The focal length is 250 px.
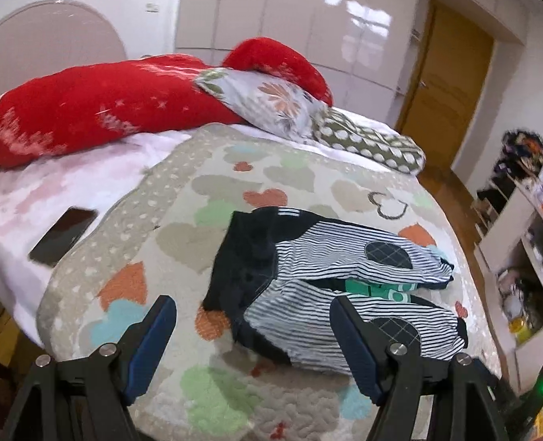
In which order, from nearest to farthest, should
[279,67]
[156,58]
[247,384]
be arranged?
1. [247,384]
2. [279,67]
3. [156,58]

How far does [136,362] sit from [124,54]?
2.06 m

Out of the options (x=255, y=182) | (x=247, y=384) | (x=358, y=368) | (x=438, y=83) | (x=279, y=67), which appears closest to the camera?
(x=358, y=368)

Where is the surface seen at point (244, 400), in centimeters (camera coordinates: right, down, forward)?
(-2.6, 19.8, 21.9)

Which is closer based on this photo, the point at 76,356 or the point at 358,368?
the point at 358,368

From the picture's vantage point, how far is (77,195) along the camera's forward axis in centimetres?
41.5

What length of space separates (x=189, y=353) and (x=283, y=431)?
0.14 metres

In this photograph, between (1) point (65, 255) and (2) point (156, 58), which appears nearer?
(1) point (65, 255)

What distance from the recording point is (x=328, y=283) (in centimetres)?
35.3

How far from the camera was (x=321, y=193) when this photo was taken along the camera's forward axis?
568 mm

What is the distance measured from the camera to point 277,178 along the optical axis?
1.874 feet

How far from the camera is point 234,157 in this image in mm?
610

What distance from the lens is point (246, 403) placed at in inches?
8.53

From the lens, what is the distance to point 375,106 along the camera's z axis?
1.93m

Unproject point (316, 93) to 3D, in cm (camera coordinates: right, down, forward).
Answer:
(20.8, -56.5, 98.3)

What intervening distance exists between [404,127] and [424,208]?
95.43 inches

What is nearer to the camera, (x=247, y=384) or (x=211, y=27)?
(x=247, y=384)

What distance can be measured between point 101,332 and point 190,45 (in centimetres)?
251.4

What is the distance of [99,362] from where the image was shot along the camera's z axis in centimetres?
5.6

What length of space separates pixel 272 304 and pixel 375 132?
82.3cm

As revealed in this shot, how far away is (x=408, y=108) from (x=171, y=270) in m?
3.00

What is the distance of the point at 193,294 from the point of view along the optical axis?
1.013ft

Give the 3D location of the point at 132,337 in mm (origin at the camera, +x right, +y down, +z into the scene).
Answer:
(-50, 42, 72)
